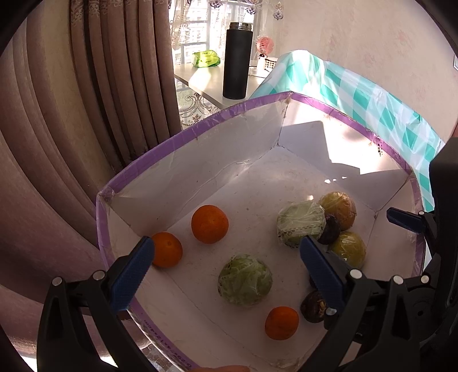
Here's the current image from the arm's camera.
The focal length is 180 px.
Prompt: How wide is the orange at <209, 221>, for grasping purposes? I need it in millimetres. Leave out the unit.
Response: 43

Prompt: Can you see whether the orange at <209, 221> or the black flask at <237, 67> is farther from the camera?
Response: black flask

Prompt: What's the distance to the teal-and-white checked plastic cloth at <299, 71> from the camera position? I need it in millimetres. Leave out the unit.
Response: 269

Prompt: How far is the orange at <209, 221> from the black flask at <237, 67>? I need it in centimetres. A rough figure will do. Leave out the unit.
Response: 38

